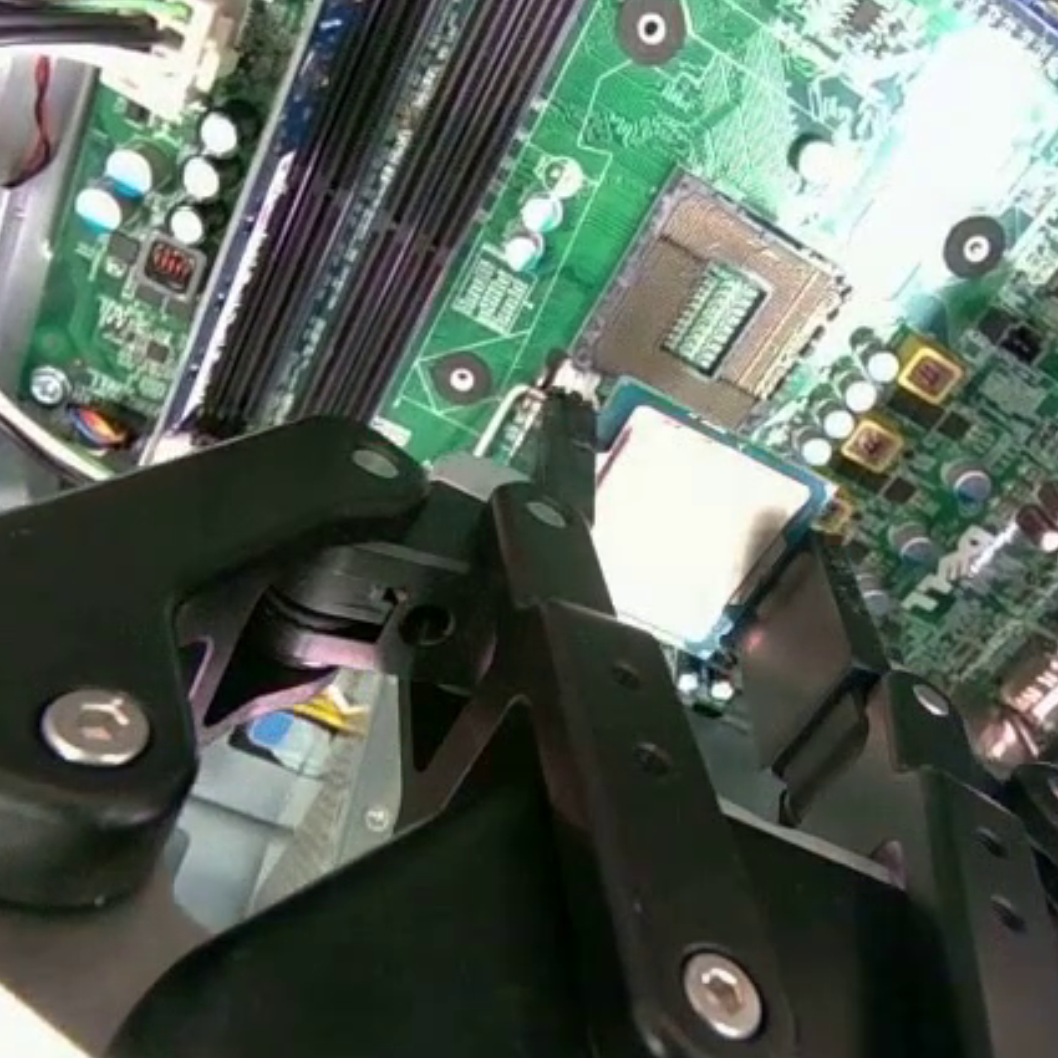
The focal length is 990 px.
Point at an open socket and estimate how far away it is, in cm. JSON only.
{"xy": [728, 302], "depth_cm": 19.6}
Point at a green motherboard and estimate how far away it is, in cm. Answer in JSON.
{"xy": [638, 115], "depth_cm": 17.9}
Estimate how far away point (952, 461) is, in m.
0.219
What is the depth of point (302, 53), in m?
0.143
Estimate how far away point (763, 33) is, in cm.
17.2
